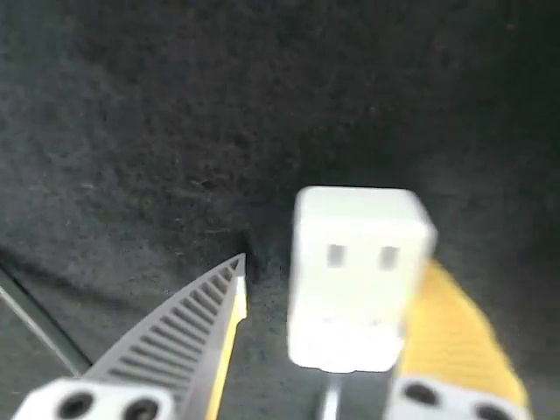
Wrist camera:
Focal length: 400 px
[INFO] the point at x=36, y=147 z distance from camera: 0.116 m
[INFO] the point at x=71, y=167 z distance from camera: 0.118 m
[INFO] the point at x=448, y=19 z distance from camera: 0.094 m
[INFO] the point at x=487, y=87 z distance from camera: 0.099 m
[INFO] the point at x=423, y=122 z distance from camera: 0.104 m
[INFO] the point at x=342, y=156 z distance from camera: 0.109 m
